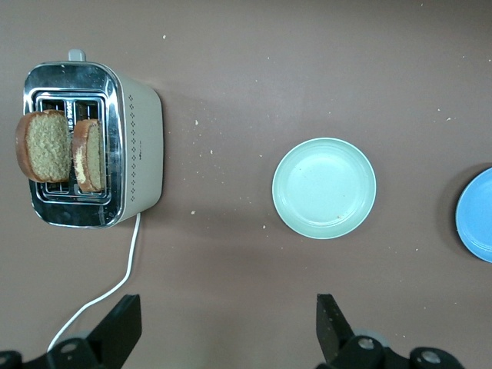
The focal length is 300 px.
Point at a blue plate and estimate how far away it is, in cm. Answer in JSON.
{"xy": [473, 209], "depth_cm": 56.8}
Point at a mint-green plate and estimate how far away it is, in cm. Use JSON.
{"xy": [324, 188], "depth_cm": 58.8}
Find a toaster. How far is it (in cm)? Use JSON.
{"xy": [88, 90], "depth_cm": 42.1}
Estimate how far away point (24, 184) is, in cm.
64.5
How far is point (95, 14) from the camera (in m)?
0.582
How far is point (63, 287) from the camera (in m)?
0.672
